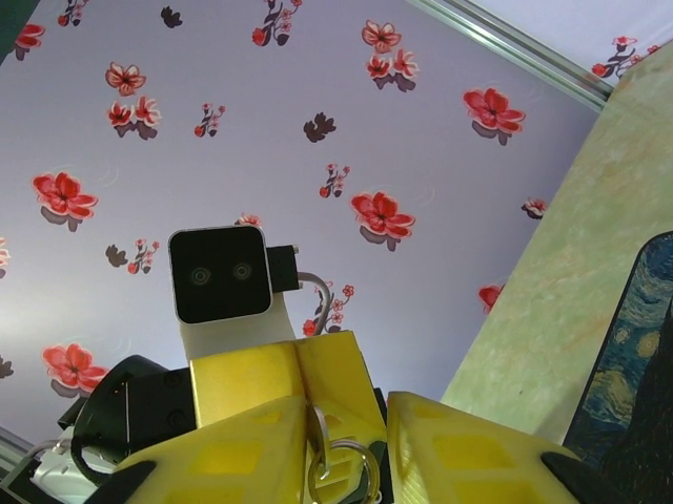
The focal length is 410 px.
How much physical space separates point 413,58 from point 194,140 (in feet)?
1.371

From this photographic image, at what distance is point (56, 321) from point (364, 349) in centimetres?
52.5

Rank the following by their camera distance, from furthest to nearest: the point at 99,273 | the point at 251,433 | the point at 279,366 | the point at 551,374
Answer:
the point at 99,273 → the point at 551,374 → the point at 279,366 → the point at 251,433

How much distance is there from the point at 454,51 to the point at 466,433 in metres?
0.794

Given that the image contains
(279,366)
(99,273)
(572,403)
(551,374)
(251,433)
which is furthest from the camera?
(99,273)

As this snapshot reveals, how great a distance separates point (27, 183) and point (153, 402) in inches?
28.87

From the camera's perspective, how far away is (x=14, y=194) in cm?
69.2

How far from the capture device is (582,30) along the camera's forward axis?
0.638 metres

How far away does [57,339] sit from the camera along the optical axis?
68.3 centimetres

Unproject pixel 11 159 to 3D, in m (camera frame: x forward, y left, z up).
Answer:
(0.695, 0.564, 0.161)

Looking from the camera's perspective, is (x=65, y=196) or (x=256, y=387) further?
(x=65, y=196)

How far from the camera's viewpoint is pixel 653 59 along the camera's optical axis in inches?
23.13

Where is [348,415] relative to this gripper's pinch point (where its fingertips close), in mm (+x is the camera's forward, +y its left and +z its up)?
(7, 0, -3)

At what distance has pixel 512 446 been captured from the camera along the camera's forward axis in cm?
6.5

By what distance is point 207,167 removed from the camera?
713 mm

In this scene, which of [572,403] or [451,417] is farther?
[572,403]

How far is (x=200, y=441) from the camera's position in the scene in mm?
70

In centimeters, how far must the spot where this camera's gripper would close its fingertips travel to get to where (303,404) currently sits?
1.3

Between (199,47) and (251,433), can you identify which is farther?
(199,47)

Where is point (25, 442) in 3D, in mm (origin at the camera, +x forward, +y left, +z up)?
(683, 529, -320)

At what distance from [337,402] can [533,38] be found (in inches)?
31.67

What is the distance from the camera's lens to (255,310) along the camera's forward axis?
0.183m

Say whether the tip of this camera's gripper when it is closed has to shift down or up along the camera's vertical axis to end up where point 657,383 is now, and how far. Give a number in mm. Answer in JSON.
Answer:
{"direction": "down", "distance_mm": 30}

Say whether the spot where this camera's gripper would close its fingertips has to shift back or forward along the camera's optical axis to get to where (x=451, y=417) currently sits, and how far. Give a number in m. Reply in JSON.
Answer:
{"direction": "back", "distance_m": 0.017}

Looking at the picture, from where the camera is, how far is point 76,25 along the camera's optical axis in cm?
71.3

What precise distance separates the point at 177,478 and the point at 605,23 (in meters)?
0.785

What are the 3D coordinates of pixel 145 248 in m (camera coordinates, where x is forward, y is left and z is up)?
(0.699, 0.332, 0.008)
